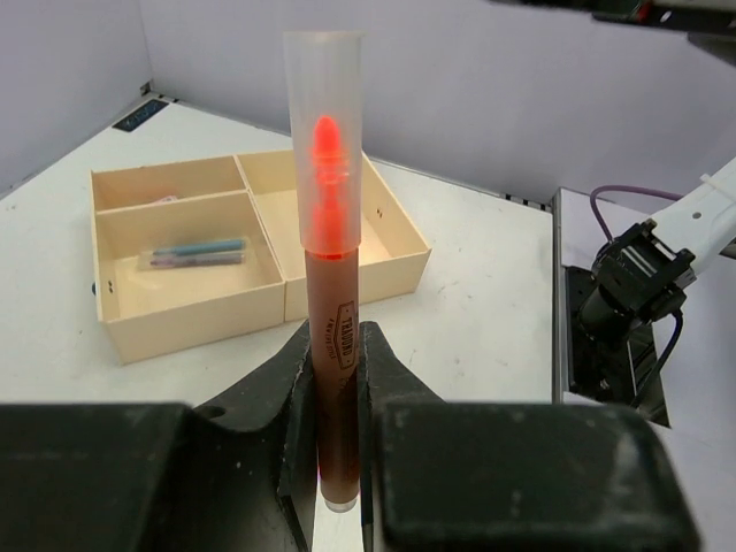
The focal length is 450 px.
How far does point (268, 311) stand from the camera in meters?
0.47

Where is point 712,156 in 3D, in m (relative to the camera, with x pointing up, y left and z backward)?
(0.179, -0.513, -0.648)

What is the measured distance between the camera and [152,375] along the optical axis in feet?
1.42

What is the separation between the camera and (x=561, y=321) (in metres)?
0.55

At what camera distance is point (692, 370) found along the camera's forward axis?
0.54 m

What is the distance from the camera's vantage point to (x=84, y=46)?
655 mm

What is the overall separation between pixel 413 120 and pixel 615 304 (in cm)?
42.2

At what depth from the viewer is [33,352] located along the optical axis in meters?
0.43

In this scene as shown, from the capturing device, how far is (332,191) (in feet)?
0.28

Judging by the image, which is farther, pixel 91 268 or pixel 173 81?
pixel 173 81

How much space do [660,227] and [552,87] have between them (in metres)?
0.30

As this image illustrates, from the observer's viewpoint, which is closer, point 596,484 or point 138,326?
point 596,484

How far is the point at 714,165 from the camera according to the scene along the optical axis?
0.65m

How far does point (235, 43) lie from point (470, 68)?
0.38 m

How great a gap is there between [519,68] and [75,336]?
65.6cm

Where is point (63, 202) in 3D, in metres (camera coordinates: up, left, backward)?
(0.099, 0.377, -0.571)

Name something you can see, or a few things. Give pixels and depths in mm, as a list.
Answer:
- tray (190, 323): 431 mm
- orange pen (331, 265): 90 mm
